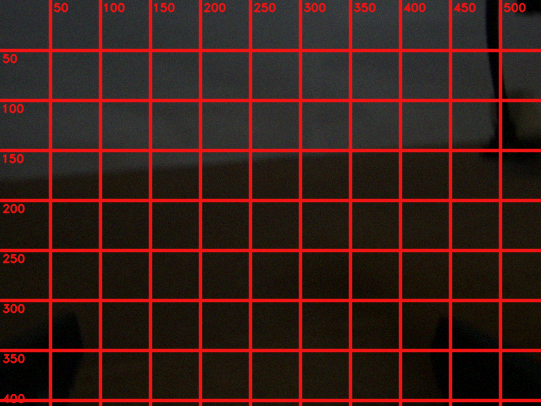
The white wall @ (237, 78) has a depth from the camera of 0.588 m.
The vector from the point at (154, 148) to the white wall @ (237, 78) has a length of 0.180 m.
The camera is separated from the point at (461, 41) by 0.653 m.
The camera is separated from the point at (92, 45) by 0.510 m.
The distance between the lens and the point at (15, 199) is 0.515 m.
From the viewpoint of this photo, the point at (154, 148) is 0.610 m away.
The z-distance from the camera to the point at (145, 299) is 0.350 m.
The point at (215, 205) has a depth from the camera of 0.514 m.
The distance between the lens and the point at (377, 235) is 0.462 m.
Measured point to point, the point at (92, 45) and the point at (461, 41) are 0.609 m apart.
